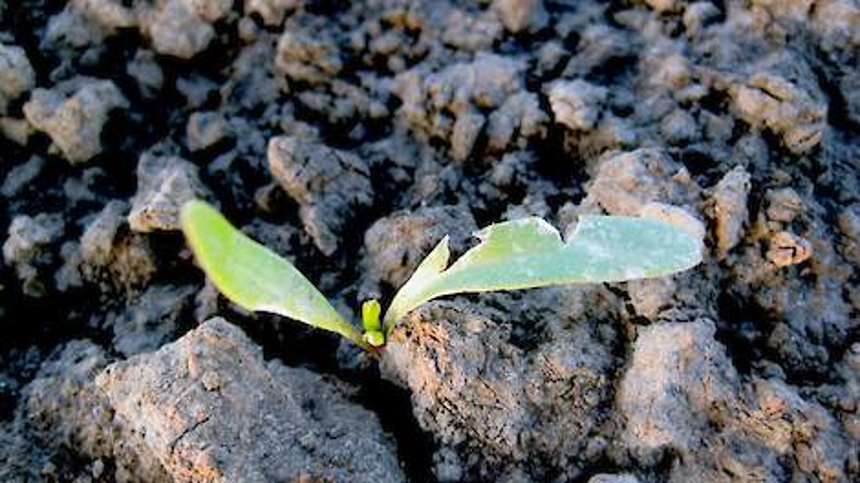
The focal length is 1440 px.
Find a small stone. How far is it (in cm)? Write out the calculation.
Location: (75, 114)
Opposite edges: (37, 128), (123, 97)
Size in the image = sqrt((123 - 37)^2 + (128 - 97)^2) = 91 px
Real size: about 1.0 cm
Depth = focal length * real size / size in the image = 1440 * 1.0 / 91 = 15.8 cm
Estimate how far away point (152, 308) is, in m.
0.148
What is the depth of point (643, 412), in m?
0.132
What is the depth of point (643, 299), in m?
0.137
